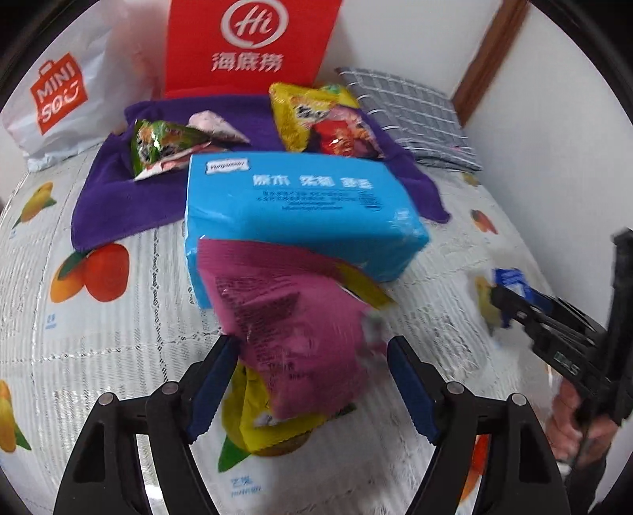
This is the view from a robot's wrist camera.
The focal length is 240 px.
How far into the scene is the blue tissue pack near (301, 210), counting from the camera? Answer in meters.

0.12 m

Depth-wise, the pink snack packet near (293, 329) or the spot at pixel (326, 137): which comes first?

the pink snack packet near (293, 329)

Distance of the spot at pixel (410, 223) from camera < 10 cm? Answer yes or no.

no

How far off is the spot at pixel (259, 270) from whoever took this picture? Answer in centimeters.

11 cm

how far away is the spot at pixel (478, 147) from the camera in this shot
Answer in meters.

0.49 m

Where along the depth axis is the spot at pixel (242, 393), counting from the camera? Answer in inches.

5 in

